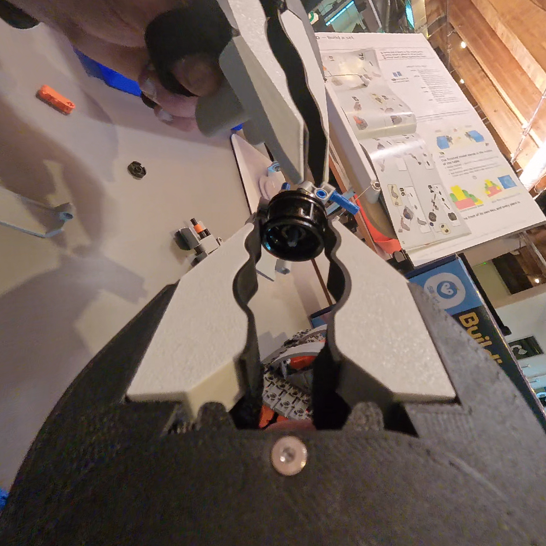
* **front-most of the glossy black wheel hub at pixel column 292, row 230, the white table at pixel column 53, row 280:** the glossy black wheel hub
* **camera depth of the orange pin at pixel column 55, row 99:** 24.3 cm
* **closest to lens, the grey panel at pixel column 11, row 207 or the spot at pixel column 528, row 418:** the spot at pixel column 528, row 418
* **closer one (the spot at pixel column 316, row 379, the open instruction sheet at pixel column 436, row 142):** the spot at pixel column 316, row 379
